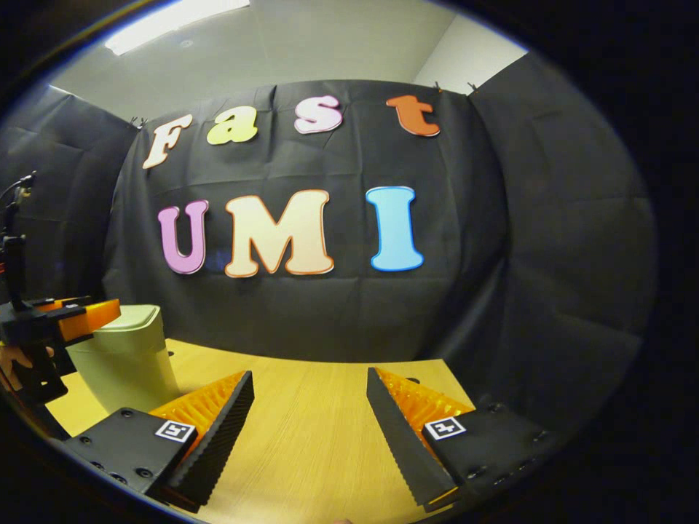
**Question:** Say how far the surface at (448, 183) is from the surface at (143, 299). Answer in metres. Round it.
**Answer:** The distance from the surface at (448, 183) to the surface at (143, 299) is 1.49 m.

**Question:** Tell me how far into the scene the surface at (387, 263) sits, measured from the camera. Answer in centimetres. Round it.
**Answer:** The surface at (387, 263) appears at a camera distance of 80 cm.

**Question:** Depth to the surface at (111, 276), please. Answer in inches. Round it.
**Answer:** The z-distance from the camera to the surface at (111, 276) is 30 in.

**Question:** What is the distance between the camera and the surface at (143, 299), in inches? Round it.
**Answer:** The surface at (143, 299) appears at a camera distance of 31 in.

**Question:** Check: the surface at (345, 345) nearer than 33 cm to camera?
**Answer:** no

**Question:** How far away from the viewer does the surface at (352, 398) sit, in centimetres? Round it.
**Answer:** Looking through the camera, the surface at (352, 398) is about 57 cm away.

